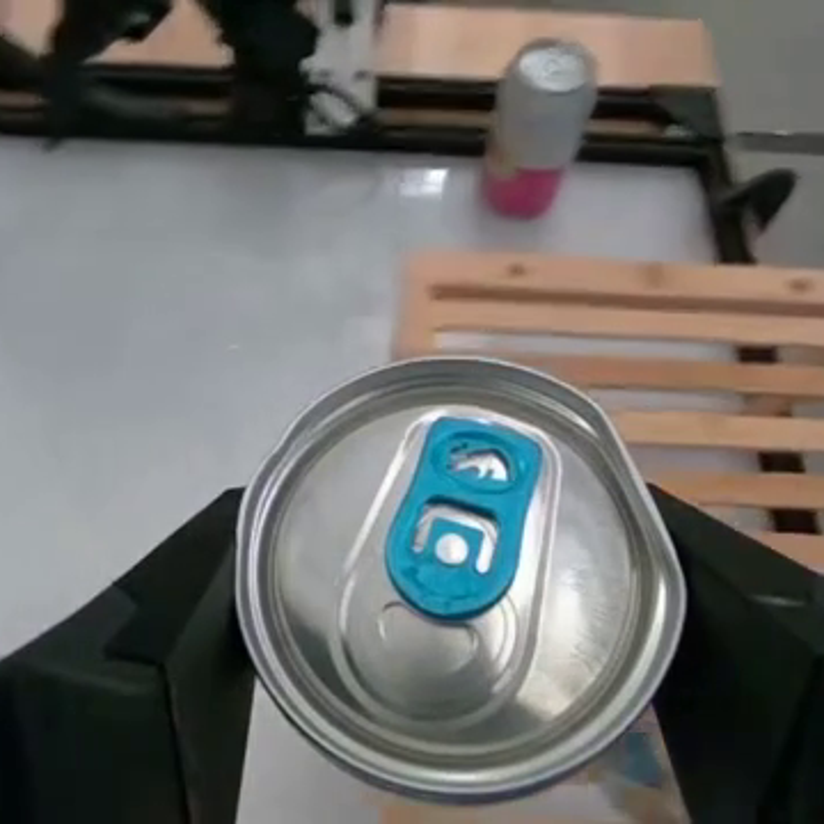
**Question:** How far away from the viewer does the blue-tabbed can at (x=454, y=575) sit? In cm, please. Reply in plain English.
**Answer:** The distance between the lens and the blue-tabbed can at (x=454, y=575) is 8.6 centimeters.

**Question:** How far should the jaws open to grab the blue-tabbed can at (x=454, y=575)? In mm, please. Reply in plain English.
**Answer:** The real-world width of the blue-tabbed can at (x=454, y=575) is close to 50 millimeters.

